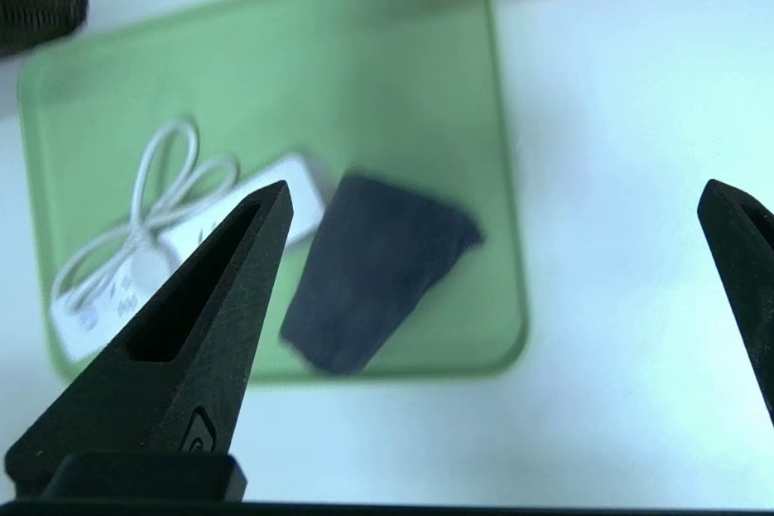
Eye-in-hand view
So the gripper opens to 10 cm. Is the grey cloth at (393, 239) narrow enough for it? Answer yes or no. yes
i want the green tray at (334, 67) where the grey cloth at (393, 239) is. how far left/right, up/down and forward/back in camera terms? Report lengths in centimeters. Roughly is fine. right by 5, down by 11, back by 6
